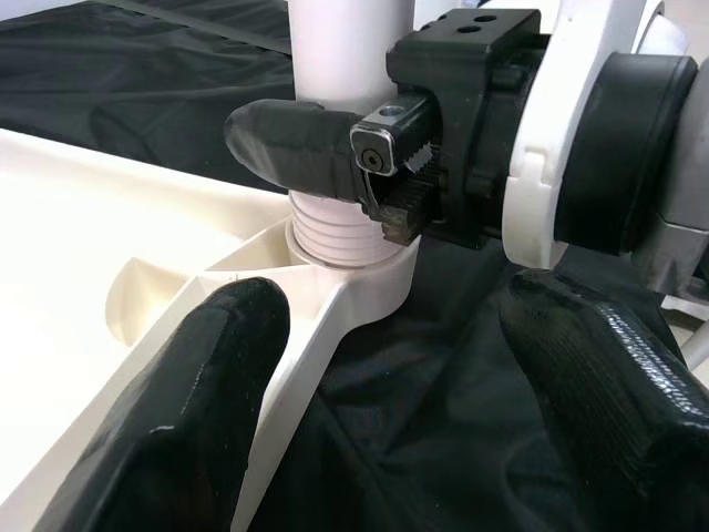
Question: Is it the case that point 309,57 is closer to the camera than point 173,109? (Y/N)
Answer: Y

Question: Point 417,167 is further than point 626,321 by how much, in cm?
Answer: Just about 5 cm.

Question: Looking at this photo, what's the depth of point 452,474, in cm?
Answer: Point 452,474 sits about 17 cm away.

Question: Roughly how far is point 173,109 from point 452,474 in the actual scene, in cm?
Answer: Just about 34 cm.

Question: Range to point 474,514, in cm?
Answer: Depth: 16 cm.

